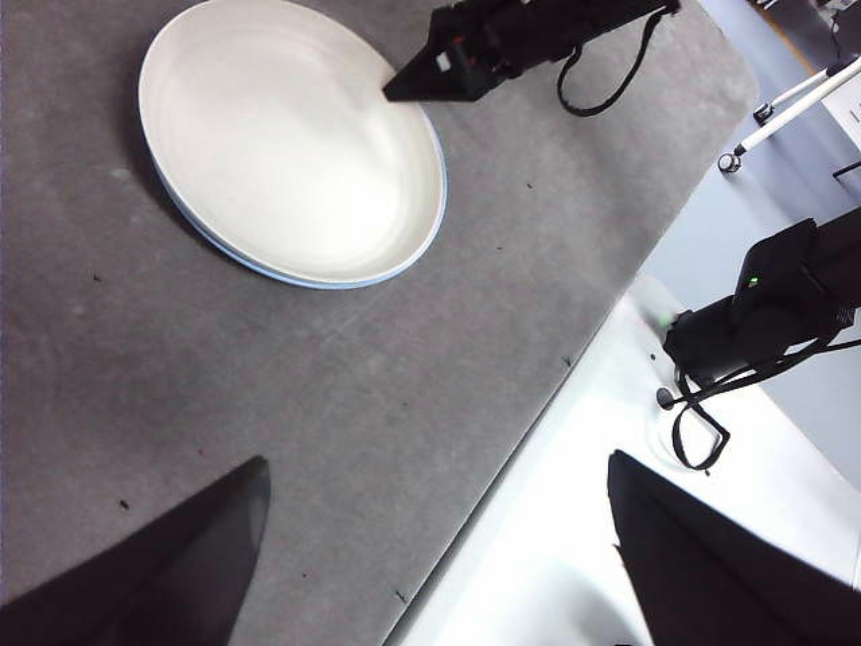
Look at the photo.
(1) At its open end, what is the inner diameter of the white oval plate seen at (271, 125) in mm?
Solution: 204
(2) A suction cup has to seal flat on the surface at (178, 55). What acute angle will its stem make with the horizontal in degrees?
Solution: 47
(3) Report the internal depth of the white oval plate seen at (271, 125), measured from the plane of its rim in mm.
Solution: 20
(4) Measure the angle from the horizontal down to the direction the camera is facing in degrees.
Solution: 54
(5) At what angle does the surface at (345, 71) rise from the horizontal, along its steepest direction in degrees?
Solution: 28
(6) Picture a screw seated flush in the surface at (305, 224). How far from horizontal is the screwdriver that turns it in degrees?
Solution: 87
